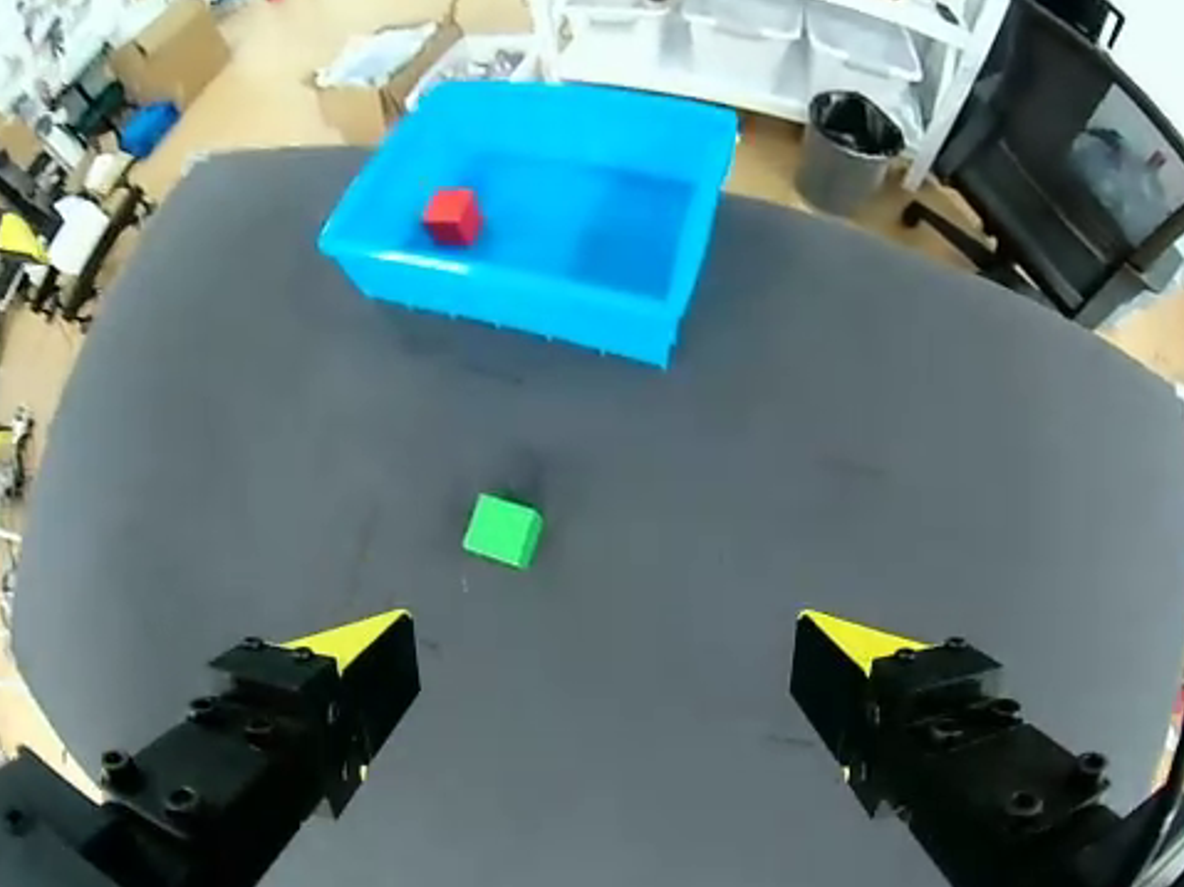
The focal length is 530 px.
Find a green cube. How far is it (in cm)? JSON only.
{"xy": [506, 531], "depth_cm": 24.9}
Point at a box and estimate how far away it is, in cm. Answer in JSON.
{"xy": [521, 313], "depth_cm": 28.8}
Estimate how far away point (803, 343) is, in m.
0.31
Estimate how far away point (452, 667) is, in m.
0.26
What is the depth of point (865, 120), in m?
1.04
